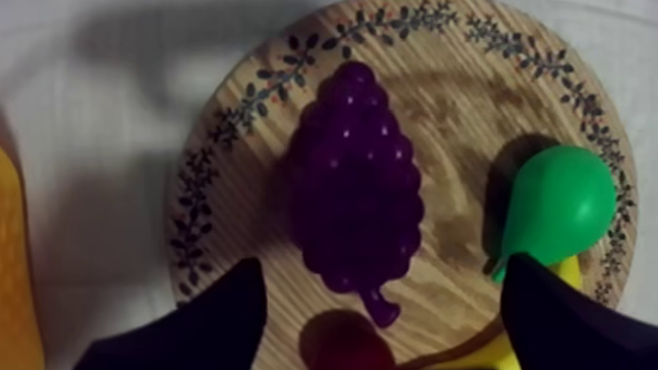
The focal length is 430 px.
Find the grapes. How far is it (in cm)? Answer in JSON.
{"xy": [357, 181], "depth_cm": 20.7}
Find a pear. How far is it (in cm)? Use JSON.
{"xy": [562, 203], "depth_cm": 22.3}
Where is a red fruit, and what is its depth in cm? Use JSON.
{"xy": [345, 352], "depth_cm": 23.0}
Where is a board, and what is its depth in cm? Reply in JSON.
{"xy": [468, 79], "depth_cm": 25.6}
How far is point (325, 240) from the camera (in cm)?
20.7
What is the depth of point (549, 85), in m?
0.263
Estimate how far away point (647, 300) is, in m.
0.322
